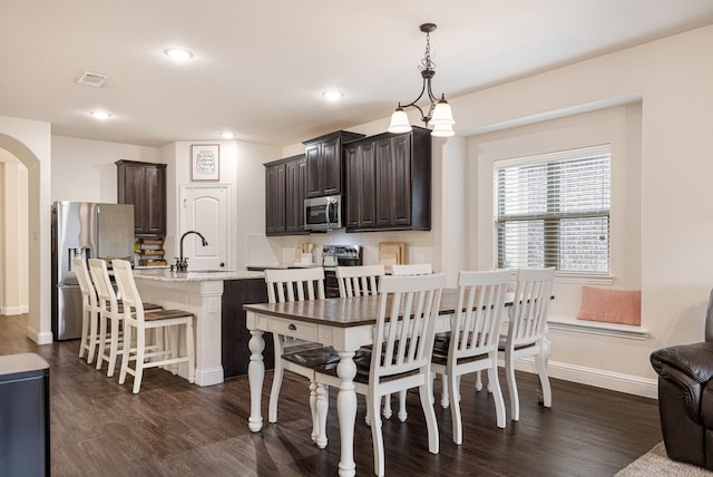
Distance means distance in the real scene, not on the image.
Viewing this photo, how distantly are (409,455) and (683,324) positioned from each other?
229 cm

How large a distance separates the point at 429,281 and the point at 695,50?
8.84 ft

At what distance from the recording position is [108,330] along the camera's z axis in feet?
21.2

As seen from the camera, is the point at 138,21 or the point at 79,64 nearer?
the point at 138,21

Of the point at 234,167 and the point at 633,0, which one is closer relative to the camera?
the point at 633,0

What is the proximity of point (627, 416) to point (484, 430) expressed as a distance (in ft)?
3.48

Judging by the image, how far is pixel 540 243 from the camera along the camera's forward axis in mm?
4824

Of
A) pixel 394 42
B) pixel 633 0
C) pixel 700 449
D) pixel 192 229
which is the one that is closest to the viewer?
pixel 700 449

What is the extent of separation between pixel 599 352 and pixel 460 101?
2692 millimetres

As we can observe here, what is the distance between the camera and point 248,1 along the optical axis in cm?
312

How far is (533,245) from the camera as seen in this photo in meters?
4.89

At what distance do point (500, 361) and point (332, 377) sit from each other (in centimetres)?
266

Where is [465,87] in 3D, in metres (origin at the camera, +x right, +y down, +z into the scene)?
(1.04, -1.44, 4.81)

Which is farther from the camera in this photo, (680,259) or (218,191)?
(218,191)

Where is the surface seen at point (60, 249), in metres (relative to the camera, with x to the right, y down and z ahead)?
(-3.55, 0.13, 6.03)

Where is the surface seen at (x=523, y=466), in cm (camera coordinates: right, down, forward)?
(86, 118, 259)

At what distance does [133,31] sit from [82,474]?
2832mm

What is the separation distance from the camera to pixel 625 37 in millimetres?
3662

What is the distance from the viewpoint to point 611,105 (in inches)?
165

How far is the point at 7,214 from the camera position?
865 centimetres

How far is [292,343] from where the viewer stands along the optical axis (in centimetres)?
338

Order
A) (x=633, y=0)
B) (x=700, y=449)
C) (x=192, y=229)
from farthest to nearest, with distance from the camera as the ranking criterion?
(x=192, y=229)
(x=633, y=0)
(x=700, y=449)

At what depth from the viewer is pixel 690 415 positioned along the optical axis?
2506mm
